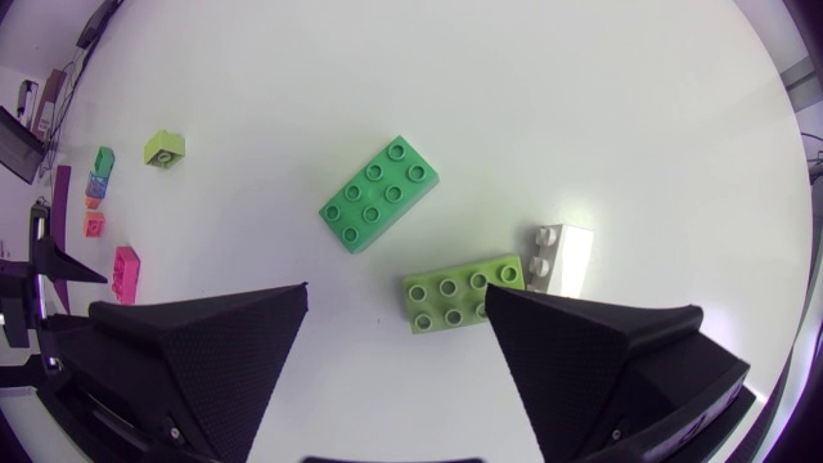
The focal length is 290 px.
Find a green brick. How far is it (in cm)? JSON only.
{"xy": [395, 179], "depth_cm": 15.3}
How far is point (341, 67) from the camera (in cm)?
18.3
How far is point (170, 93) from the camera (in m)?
0.222
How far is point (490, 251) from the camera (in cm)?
16.0
